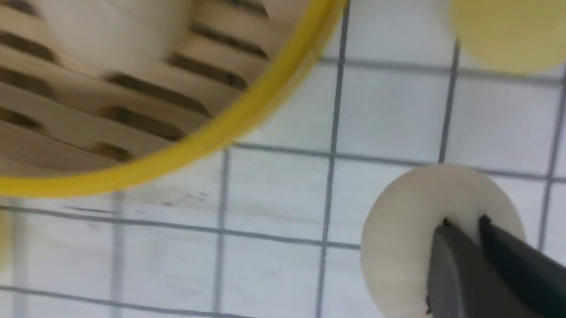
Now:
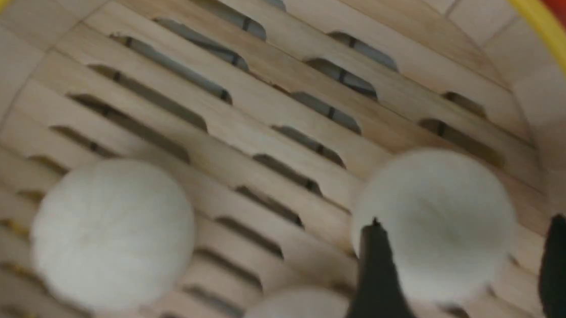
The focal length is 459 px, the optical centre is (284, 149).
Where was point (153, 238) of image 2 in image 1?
out of view
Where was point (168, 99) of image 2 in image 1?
out of view
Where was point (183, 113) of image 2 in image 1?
out of view
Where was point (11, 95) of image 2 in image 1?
out of view
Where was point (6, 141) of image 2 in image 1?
out of view
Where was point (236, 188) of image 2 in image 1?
out of view
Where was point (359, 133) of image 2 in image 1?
out of view
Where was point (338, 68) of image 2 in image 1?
out of view
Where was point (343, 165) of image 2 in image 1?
out of view
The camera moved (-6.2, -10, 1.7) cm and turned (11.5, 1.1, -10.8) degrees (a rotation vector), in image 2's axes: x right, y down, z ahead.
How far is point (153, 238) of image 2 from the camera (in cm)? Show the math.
Match in image 1: out of view, so can't triangulate
Estimated depth ≈ 14.1 cm
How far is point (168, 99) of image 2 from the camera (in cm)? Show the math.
Match in image 1: out of view, so can't triangulate
Estimated depth ≈ 16.7 cm
